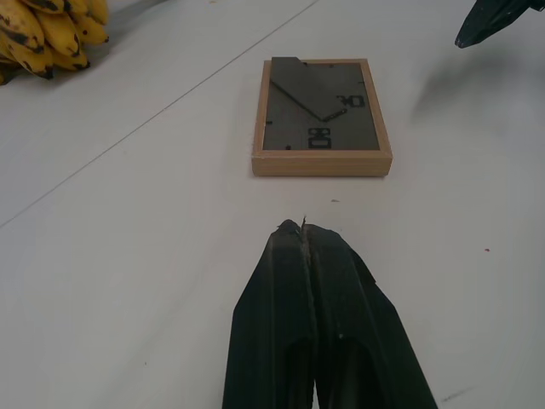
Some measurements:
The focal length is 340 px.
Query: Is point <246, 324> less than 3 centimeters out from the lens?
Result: no
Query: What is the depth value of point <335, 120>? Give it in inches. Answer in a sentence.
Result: The camera is separated from point <335, 120> by 12 inches.
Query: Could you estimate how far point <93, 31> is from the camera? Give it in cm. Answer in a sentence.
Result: Along the camera's viewing axis, point <93, 31> is 43 centimeters out.
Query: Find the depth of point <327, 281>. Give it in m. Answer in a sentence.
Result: Point <327, 281> has a depth from the camera of 0.07 meters.
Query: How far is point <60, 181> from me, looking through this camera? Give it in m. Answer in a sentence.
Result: The distance from the camera to point <60, 181> is 0.31 meters.
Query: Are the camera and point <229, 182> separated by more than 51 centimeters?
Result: no
